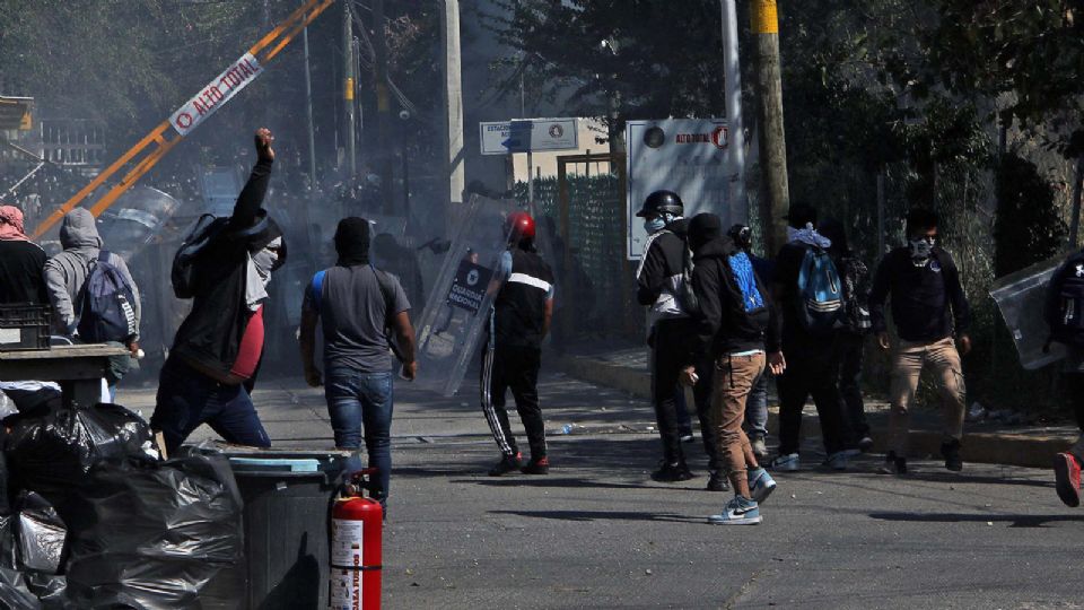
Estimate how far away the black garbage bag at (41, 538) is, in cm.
1171.9
